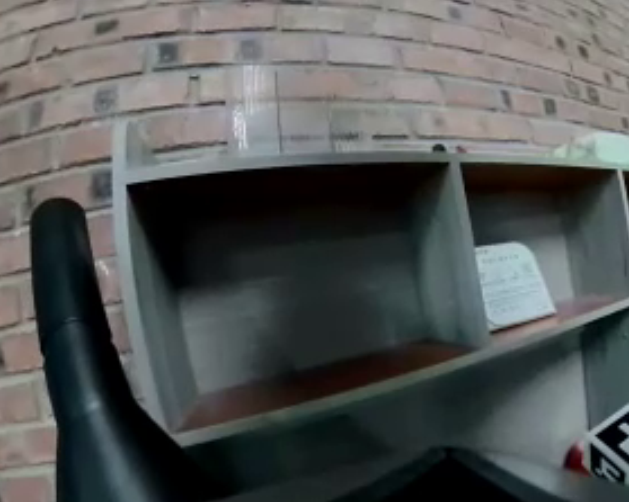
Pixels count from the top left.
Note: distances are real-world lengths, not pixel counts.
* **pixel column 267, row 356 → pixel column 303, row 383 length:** 7.9 centimetres
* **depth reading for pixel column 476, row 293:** 32.2 centimetres
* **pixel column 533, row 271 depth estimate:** 40.6 centimetres
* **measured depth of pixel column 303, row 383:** 35.4 centimetres
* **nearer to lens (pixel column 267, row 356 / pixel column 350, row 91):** Pixel column 267, row 356
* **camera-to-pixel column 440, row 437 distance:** 42.6 centimetres
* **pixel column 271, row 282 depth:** 43.1 centimetres
